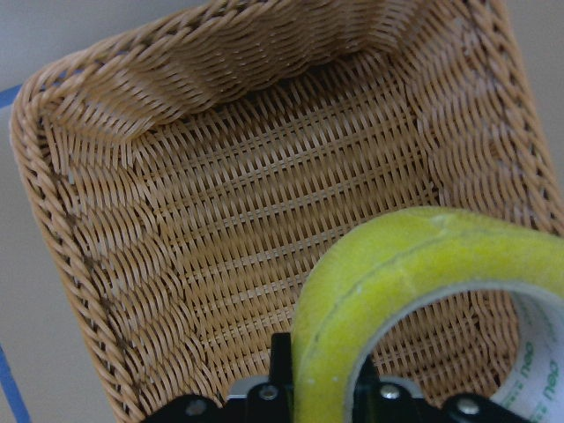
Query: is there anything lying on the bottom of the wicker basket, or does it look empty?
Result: the part of the basket you can see looks empty.
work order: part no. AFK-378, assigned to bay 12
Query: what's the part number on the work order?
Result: the part number is AFK-378.
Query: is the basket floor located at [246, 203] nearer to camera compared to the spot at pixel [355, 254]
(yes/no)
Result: No.
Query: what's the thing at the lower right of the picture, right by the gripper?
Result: it's a roll of yellow tape.
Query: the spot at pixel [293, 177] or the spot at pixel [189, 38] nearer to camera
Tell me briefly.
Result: That would be the spot at pixel [189, 38].
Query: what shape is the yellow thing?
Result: round, like a ring
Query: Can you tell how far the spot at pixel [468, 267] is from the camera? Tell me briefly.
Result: 11.9 cm, roughly.
